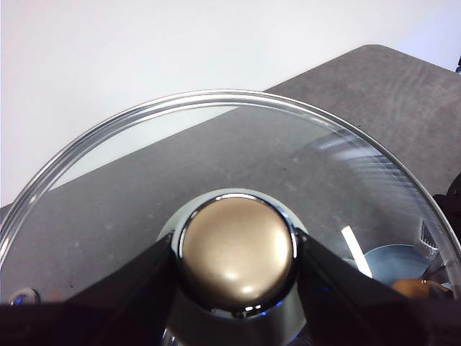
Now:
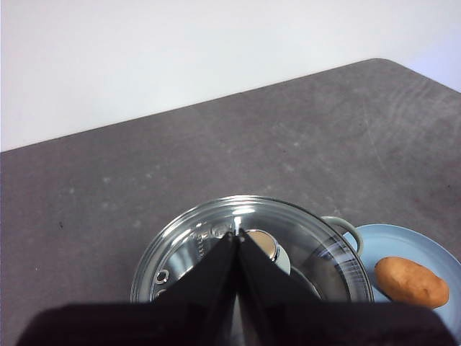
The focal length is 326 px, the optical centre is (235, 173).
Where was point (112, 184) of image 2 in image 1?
[116, 232]
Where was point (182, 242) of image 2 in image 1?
hidden
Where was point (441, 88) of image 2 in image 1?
[439, 71]
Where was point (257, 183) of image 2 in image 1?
hidden
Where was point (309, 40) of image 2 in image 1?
[295, 42]
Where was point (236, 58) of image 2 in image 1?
[223, 75]
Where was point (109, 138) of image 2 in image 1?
[106, 178]
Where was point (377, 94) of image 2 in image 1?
[372, 87]
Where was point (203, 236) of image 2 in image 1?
hidden
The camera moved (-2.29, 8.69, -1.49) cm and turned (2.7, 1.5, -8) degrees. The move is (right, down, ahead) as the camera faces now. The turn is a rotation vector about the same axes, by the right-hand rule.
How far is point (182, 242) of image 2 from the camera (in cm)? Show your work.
Match in image 1: hidden, so can't triangulate
Estimated depth ≈ 39.1 cm
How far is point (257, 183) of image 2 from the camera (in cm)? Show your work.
Match in image 1: hidden, so can't triangulate
Estimated depth ≈ 65.7 cm
